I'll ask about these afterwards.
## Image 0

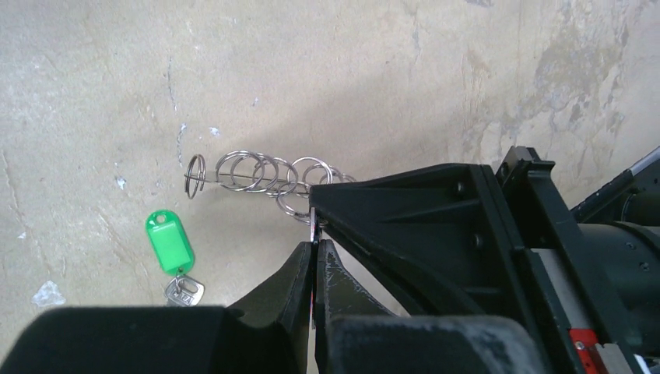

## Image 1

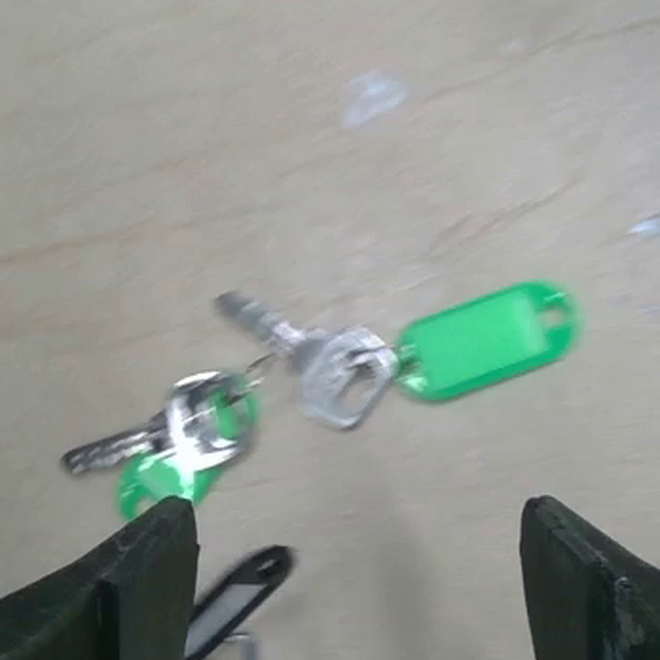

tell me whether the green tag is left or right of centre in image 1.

right

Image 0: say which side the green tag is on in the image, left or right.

left

